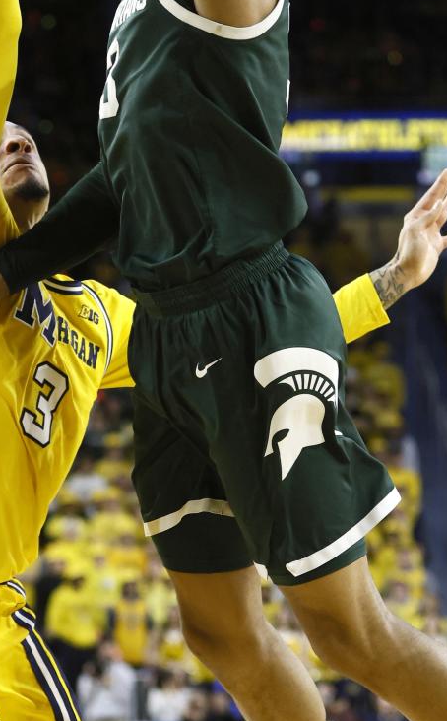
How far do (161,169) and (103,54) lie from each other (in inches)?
703

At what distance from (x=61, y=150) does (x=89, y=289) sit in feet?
46.9

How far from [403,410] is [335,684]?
12.3 ft

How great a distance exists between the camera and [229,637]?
4.14 m

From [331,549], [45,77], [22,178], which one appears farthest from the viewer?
[45,77]

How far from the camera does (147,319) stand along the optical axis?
3999mm

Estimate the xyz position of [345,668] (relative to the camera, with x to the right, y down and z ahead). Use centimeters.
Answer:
(27, 68, 389)

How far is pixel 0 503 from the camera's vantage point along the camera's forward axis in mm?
4102

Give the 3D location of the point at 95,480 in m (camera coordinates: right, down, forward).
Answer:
(-1.08, 1.01, 14.81)

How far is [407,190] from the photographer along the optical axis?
1959cm

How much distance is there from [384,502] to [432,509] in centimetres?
1209

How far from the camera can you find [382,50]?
838 inches

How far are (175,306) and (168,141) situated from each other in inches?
14.8

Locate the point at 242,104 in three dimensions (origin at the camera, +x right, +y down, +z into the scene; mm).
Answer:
(42, -564, 3804)

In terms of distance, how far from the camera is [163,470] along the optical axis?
4135 mm

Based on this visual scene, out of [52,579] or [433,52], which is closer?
[52,579]

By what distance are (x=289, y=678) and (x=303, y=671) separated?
0.23 feet

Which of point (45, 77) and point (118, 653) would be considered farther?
point (45, 77)

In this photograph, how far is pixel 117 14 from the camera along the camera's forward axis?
4117mm

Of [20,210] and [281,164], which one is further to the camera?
[20,210]

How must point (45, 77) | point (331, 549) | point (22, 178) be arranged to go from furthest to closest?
point (45, 77)
point (22, 178)
point (331, 549)

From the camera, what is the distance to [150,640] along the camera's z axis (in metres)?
13.6

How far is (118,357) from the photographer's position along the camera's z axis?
464 cm
